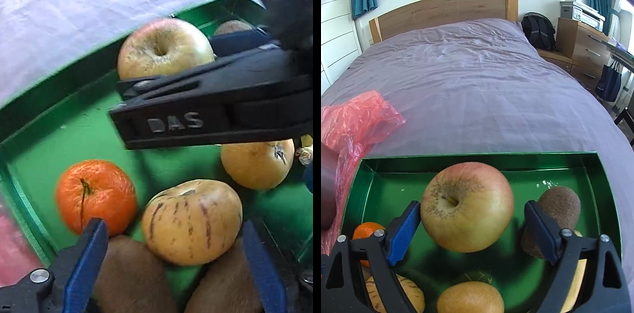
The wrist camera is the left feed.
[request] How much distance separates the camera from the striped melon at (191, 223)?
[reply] About 0.123 m
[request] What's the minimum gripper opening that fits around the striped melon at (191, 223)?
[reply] About 0.053 m
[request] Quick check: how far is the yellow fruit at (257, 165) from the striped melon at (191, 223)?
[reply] About 0.056 m
